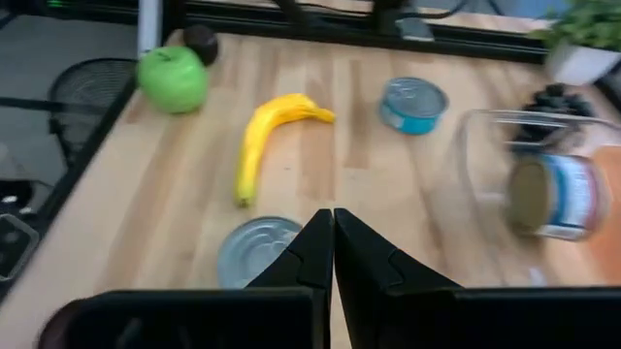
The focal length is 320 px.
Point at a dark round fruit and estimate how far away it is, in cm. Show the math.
Pixel: (199, 35)
Opposite edges: (189, 27), (216, 56)
Size in the image = √((216 - 189)² + (56 - 27)²) = 40 px
Real size ≈ 5.3 cm
Depth = focal length × real size / size in the image = 320 × 5.3 / 40 = 42.4 cm
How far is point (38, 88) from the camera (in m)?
1.656
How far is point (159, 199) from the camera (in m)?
0.326
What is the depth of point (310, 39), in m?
0.546
